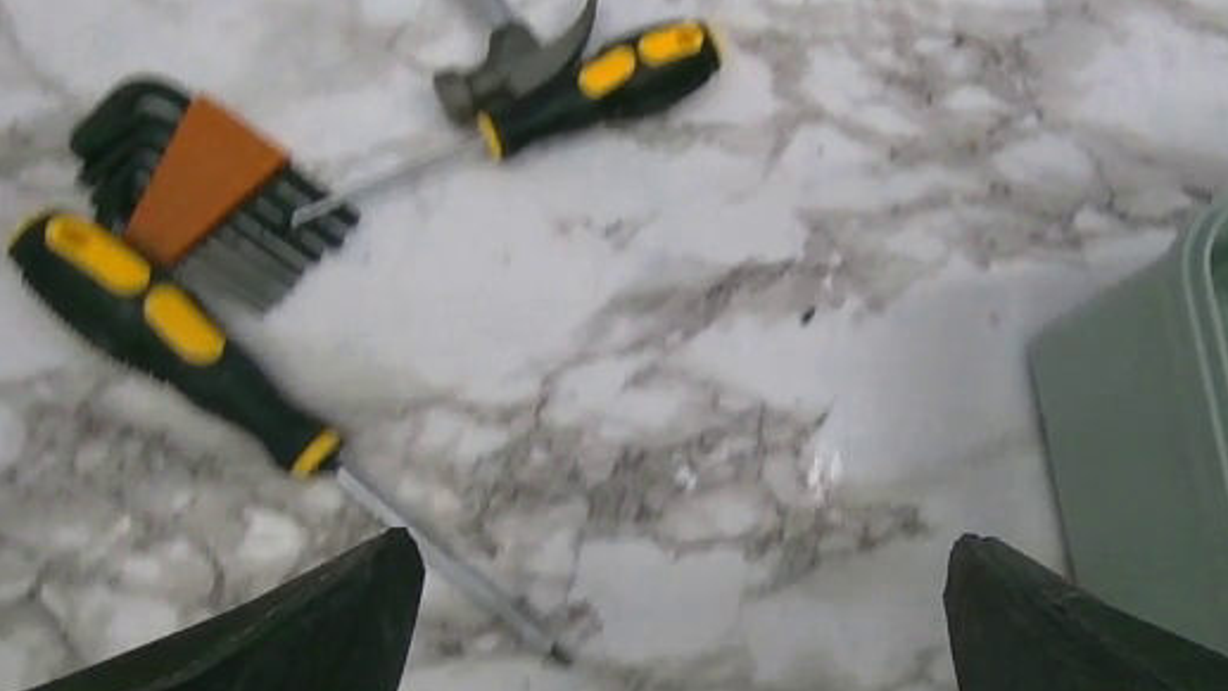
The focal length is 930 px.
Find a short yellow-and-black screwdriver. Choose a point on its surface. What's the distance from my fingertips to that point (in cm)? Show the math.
Where the fingertips would meet: at (686, 561), depth ≈ 14.9 cm
Short yellow-and-black screwdriver: at (84, 271), depth ≈ 25.3 cm
Forward = object depth - fingertip depth = 25.3 - 14.9 = 10.4 cm
Right of the fingertips ≈ -17.0 cm
Down from the fingertips ≈ -6.6 cm
Straight-line distance = sqrt(forward^2 + right^2 + down^2) = sqrt(10.4^2 + (-17.0)^2 + (-6.6)^2) = 21.0 cm
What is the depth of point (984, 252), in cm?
34.8
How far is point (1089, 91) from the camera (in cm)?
36.4
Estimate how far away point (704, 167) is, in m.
0.33
